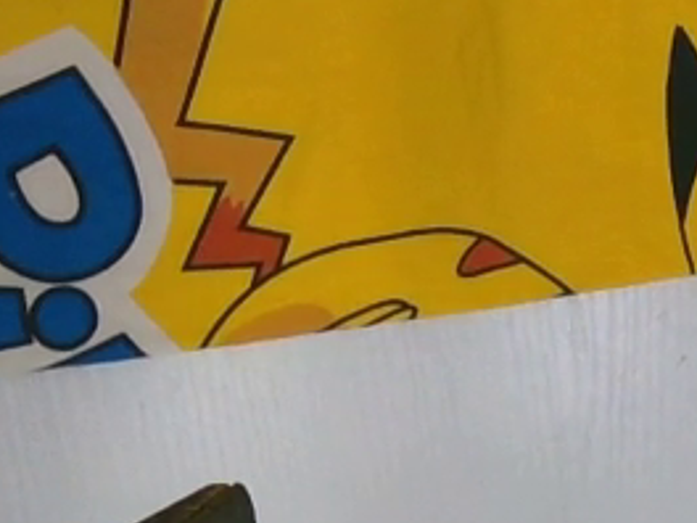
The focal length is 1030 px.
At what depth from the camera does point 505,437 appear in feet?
1.089

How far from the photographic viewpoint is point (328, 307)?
312mm

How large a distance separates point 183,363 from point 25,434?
4.7 cm

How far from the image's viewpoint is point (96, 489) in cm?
31.3

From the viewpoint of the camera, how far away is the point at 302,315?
1.022ft

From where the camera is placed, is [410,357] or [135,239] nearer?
[135,239]

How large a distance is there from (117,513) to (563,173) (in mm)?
168

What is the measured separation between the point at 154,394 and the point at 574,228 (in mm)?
135

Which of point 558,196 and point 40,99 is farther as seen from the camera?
point 558,196

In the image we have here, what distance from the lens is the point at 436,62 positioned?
0.302 m

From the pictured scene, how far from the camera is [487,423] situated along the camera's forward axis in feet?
1.081

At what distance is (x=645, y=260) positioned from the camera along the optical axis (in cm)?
32.6

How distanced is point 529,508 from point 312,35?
166mm

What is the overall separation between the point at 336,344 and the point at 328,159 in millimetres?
55

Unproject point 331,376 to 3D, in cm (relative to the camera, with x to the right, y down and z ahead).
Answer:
(-0.5, 3.5, 31.7)

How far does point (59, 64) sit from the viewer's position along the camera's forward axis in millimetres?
287

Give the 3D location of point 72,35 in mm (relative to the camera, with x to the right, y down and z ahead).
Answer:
(-68, -56, 286)

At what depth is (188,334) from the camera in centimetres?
30.7

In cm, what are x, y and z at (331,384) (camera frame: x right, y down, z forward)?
(-0.5, 3.8, 31.8)

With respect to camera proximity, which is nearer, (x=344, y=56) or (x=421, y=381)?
(x=344, y=56)

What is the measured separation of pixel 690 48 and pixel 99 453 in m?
0.214
